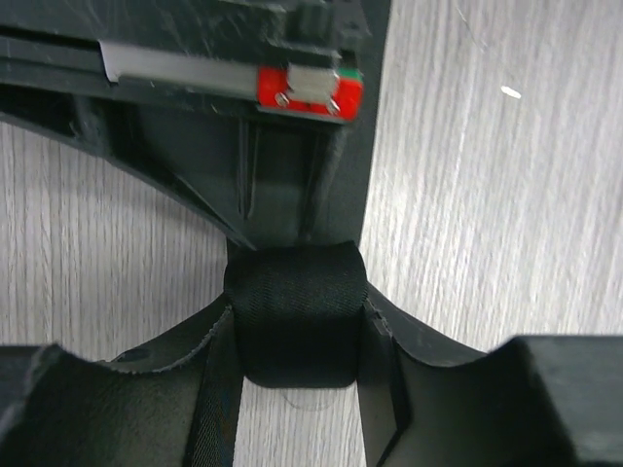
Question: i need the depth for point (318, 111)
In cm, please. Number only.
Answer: 7.6

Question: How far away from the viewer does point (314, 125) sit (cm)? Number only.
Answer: 8.5

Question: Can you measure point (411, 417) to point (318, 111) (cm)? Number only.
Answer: 6.0

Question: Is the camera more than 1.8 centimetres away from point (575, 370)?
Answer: Yes.

